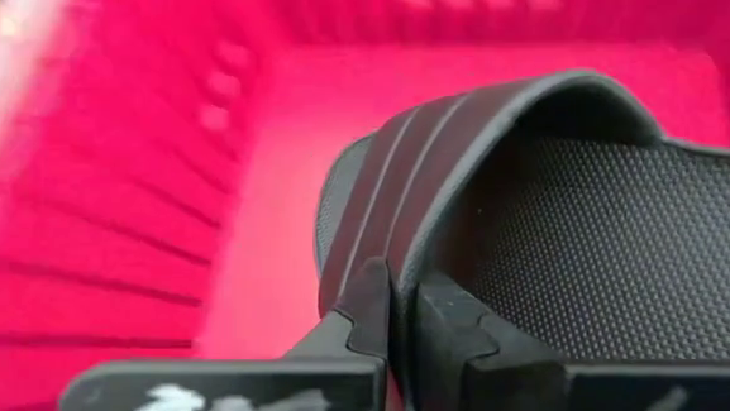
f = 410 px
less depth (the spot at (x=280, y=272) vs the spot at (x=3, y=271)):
spot at (x=3, y=271)
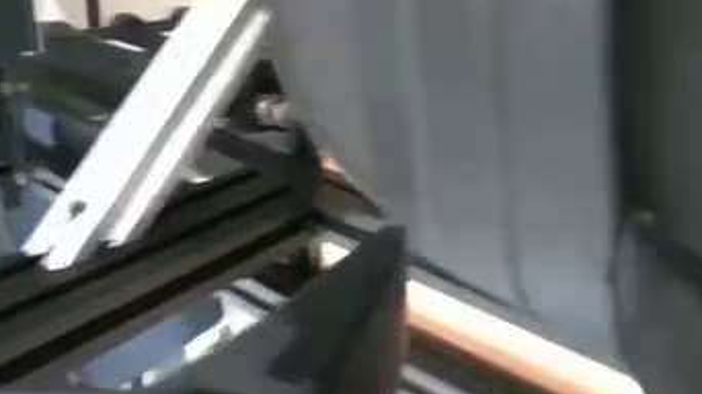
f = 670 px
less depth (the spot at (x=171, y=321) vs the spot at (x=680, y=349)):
spot at (x=680, y=349)
